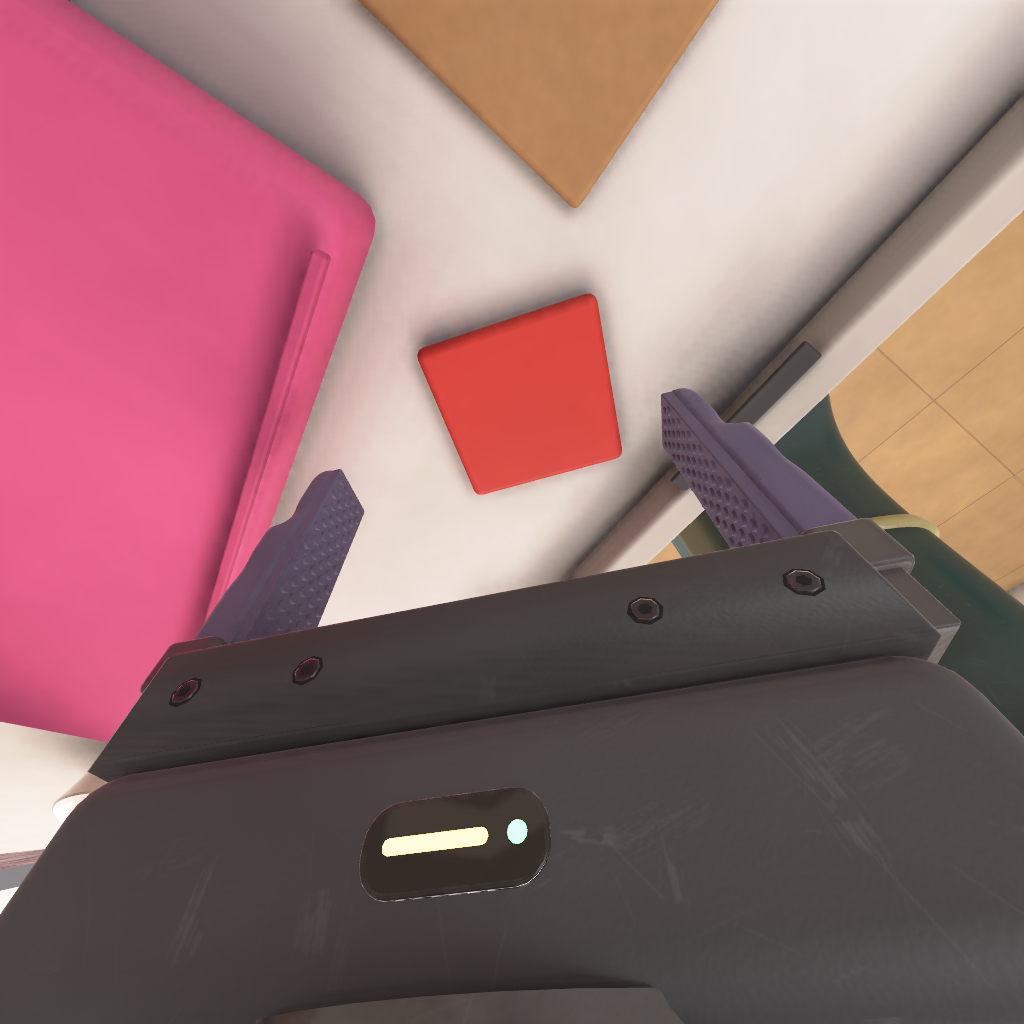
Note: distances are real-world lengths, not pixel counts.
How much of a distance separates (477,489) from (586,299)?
0.316ft

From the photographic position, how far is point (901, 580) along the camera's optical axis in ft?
0.223

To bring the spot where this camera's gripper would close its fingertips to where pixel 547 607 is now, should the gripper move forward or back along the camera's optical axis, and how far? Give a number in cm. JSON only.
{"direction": "back", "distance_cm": 8.8}

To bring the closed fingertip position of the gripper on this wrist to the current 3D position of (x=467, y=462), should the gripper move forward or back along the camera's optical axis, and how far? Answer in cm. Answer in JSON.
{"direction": "forward", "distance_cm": 5.1}

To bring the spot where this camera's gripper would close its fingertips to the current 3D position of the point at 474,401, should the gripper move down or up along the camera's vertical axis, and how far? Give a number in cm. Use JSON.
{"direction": "up", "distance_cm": 2.8}

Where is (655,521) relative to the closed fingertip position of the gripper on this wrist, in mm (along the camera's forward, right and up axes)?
(57, 73, -24)

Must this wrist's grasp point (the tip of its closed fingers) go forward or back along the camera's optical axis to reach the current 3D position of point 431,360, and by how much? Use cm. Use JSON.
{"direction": "forward", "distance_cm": 2.2}

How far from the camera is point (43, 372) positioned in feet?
0.429

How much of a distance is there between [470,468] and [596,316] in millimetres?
85

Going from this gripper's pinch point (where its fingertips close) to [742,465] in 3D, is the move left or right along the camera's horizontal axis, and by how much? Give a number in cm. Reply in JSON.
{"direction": "right", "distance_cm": 5.7}

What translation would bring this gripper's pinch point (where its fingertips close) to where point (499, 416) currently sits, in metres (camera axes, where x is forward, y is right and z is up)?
(0.038, -0.002, 0.023)

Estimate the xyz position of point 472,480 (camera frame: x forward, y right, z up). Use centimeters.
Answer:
(20.9, -1.9, 1.5)

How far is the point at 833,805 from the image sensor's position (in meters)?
0.038

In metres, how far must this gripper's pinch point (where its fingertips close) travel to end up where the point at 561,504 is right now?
0.084

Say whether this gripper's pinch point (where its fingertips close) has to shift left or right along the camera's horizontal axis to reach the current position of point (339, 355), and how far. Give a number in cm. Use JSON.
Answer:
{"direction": "left", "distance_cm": 6.8}

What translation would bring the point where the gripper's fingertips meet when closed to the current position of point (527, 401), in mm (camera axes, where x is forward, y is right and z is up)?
(34, 11, 28)

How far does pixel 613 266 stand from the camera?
163 millimetres

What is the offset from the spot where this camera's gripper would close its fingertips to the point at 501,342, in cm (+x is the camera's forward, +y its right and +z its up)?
(1.9, 0.0, 4.8)

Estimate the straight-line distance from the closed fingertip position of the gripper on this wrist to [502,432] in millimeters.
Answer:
45

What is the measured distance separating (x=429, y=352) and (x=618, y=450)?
0.311 feet
